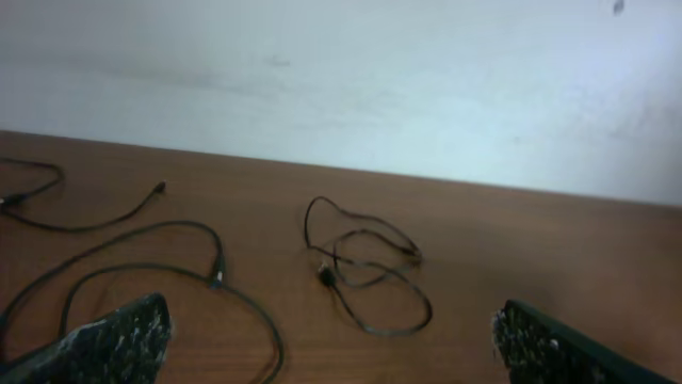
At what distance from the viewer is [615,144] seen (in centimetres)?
66.7

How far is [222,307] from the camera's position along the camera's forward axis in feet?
1.067

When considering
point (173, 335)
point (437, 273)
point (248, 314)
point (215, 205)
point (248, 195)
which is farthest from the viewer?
point (248, 195)

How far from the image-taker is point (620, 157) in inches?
26.82

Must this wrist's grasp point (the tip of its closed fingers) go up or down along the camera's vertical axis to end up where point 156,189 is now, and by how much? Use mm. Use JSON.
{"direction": "up", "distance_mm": 39}

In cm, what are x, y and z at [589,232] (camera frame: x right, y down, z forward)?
(42.0, 6.6, 58.0)

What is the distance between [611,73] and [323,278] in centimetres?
61.8

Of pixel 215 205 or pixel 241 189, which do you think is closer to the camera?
pixel 215 205

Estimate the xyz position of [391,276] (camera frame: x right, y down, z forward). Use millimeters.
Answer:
(58, 98, 403)

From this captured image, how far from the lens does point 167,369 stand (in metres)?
0.265

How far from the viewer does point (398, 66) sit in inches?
22.53

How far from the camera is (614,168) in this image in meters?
0.693

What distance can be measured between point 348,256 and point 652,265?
469 mm

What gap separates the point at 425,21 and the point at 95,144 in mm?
578

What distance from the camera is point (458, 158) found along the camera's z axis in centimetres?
66.1

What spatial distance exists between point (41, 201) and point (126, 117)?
209mm

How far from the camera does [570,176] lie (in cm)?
69.6

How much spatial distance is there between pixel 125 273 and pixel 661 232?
84.2cm

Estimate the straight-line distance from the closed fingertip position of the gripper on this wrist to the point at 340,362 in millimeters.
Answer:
229

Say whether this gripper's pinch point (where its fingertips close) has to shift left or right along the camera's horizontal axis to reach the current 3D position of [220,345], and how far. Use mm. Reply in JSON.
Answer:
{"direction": "left", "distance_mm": 102}

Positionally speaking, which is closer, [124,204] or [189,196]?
[124,204]

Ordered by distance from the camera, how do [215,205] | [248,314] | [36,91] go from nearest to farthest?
[248,314]
[215,205]
[36,91]

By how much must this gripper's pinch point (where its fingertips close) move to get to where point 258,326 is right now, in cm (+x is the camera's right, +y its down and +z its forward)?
(-7.5, 8.8, 21.8)

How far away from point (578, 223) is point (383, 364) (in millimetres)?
494

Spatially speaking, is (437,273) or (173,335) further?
(437,273)

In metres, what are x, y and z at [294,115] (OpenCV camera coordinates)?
(-0.082, -0.134, 0.600)

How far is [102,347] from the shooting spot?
0.223ft
